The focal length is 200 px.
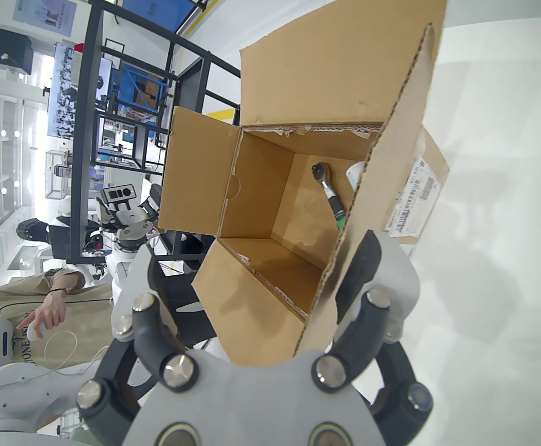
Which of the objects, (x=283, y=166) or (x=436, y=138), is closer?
(x=436, y=138)

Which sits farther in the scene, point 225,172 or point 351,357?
point 225,172

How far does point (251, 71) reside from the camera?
1.060 feet

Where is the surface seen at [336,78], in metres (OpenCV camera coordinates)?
(0.083, -0.161, 0.214)

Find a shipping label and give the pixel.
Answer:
(414, 189)

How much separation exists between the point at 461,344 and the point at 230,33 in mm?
2956

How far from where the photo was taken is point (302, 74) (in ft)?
0.811

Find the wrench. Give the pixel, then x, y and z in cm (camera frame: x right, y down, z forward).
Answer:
[329, 192], at (12.9, -5.8, 38.7)

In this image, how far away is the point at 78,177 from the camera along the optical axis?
0.573 m

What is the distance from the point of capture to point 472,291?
0.793 feet

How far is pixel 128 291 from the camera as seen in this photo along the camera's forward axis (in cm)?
8.6

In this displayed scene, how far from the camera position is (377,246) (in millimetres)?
87

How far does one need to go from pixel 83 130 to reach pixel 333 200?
0.710m

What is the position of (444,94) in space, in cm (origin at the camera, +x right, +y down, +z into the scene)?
(26.0, -18.5, 26.0)

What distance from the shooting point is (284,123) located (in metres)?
0.285

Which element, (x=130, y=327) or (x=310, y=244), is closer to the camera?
(x=130, y=327)

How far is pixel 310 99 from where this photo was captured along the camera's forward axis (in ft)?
0.801

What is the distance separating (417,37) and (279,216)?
377 mm

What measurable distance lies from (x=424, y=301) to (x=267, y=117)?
36.1 centimetres
